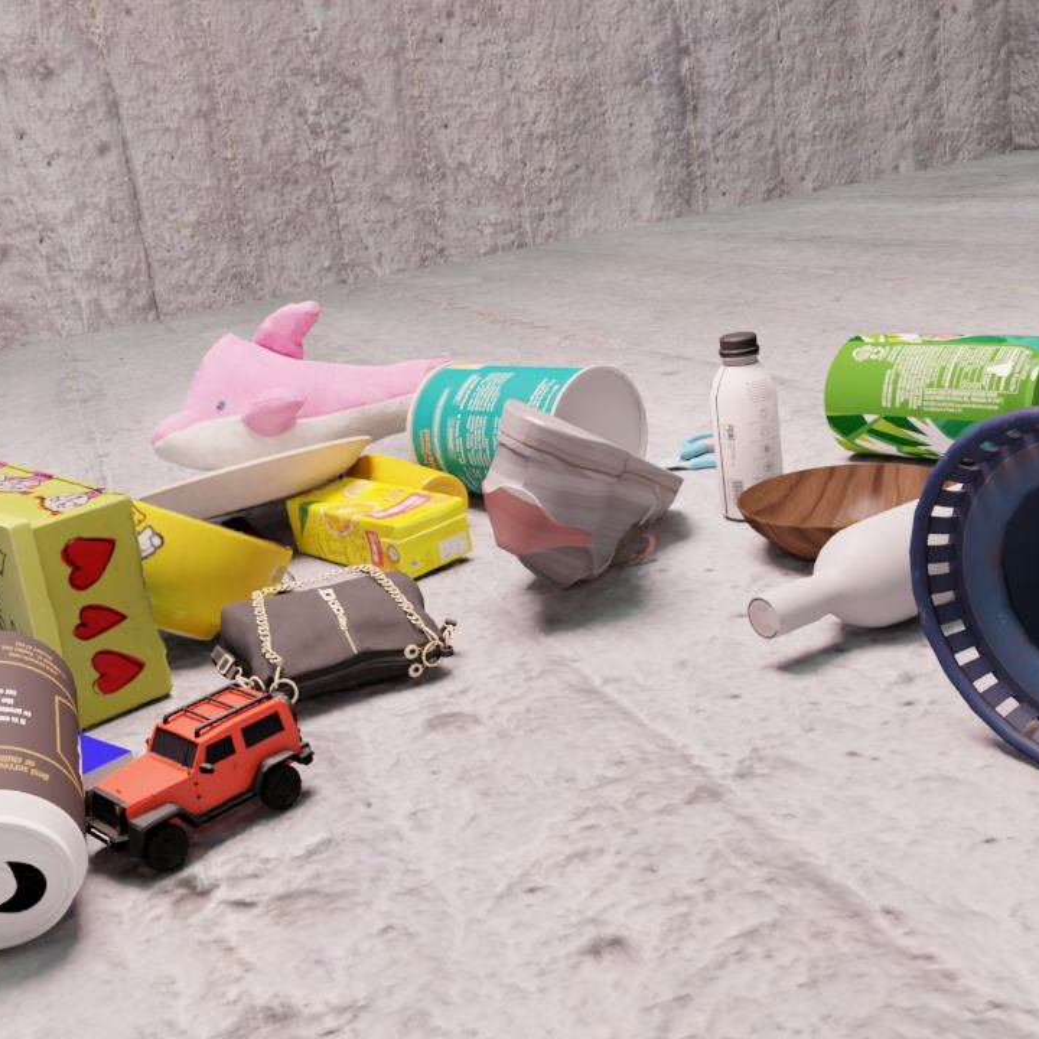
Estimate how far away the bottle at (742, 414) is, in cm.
83.1
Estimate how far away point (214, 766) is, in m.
0.54
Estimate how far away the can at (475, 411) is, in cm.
94.8
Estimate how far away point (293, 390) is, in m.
1.01
